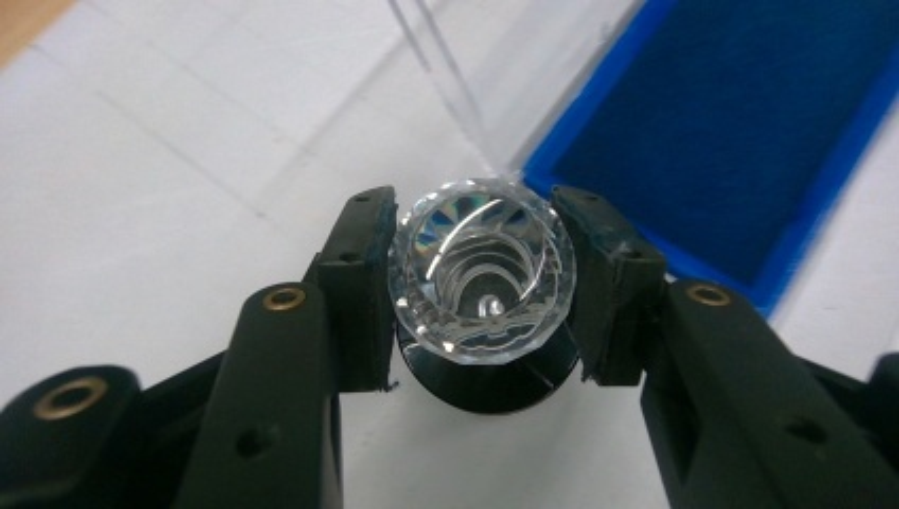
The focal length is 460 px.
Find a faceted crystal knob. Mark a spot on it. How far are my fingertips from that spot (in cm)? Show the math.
Where the fingertips would meet: at (470, 235), depth ≈ 10.8 cm
Faceted crystal knob: at (482, 253), depth ≈ 9.5 cm
Ahead = object depth - fingertip depth = 9.5 - 10.8 = -1.3 cm
Right of the fingertips ≈ 0.2 cm
Down from the fingertips ≈ 0.4 cm
Total distance = √(ahead² + right² + down²) = √((-1.3)² + 0.2² + 0.4²) = 1.4 cm
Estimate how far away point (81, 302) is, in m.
0.166
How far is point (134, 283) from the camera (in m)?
0.166
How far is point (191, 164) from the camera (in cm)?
18.0
